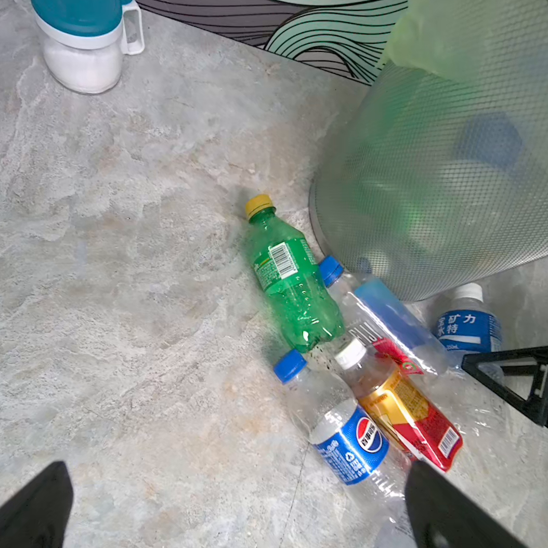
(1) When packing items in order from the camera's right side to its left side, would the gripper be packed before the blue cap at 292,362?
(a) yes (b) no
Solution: (b)
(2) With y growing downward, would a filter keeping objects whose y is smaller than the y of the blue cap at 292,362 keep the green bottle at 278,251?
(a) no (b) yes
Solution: (b)
